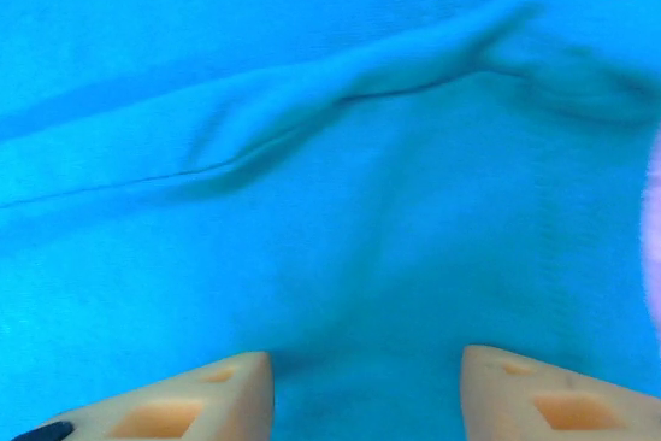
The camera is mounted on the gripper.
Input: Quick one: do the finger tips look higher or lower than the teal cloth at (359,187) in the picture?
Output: lower
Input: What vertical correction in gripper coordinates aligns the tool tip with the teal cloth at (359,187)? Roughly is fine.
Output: up by 3 cm
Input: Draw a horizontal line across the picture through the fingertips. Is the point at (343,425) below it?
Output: yes
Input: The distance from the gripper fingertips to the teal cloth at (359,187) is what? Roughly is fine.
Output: ~4 cm
